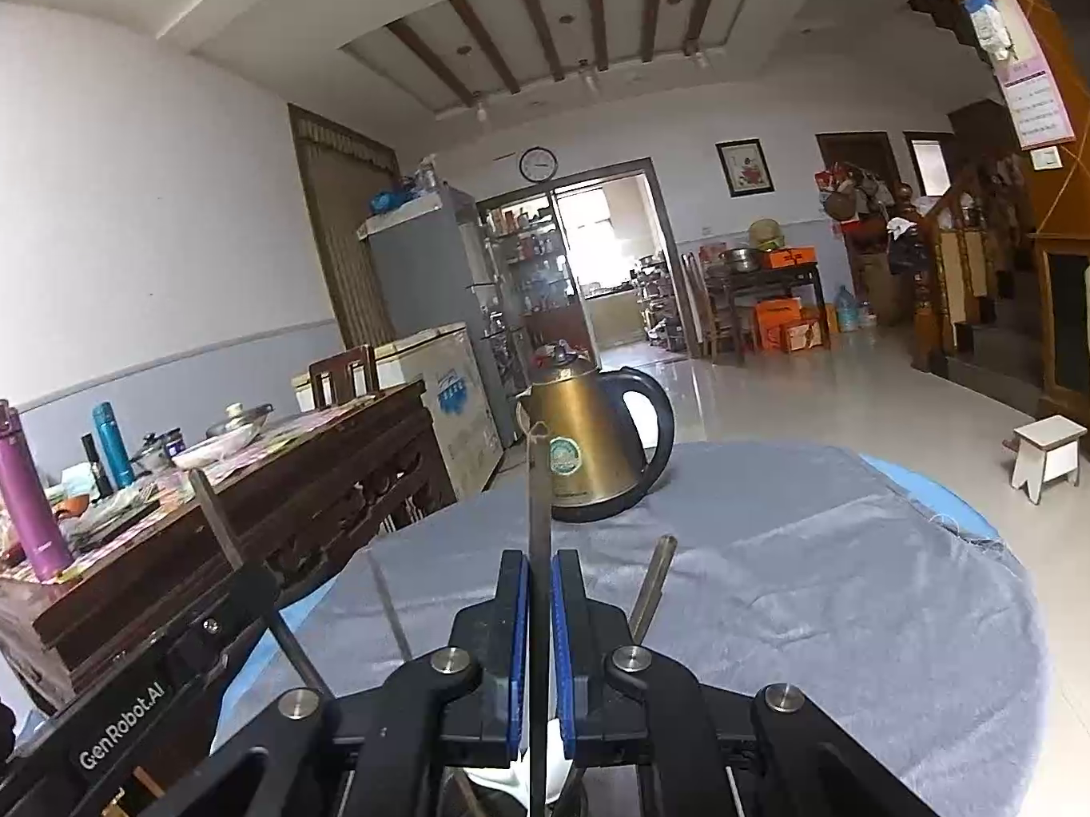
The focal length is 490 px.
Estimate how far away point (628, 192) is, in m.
4.380
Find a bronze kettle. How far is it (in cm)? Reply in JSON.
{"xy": [602, 471], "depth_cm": 64.4}
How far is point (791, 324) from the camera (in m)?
3.686
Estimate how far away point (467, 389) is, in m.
2.639
